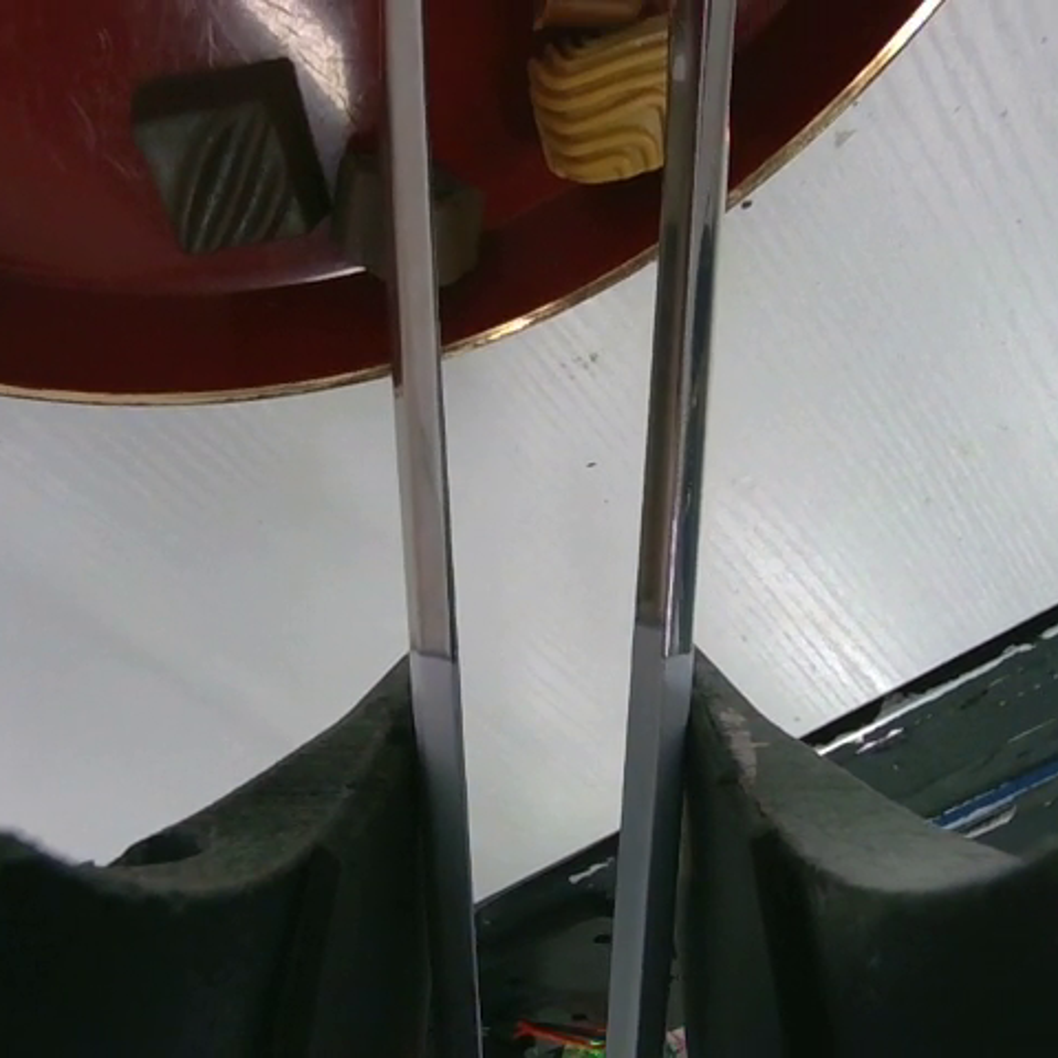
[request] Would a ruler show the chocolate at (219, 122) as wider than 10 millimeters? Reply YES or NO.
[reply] YES
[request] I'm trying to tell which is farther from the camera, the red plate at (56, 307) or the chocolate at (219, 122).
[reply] The red plate is further.
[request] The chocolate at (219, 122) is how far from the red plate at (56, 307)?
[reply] Around 52 millimeters.
